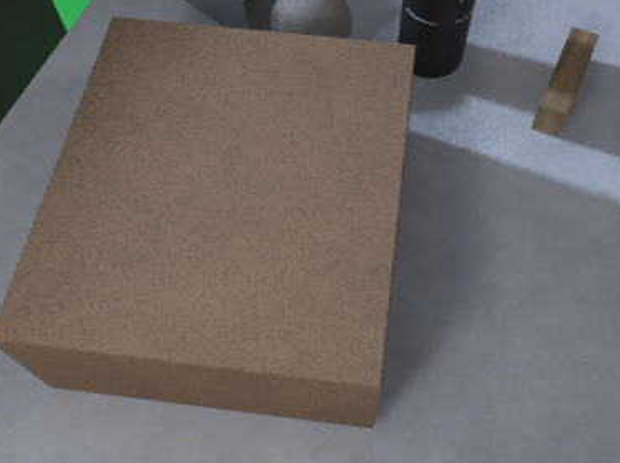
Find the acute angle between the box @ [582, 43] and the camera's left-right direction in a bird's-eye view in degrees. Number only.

64

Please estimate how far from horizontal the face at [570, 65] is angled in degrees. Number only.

0

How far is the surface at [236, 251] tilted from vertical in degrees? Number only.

90

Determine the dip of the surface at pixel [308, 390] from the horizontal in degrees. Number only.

90

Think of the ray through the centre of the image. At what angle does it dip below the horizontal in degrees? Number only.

60

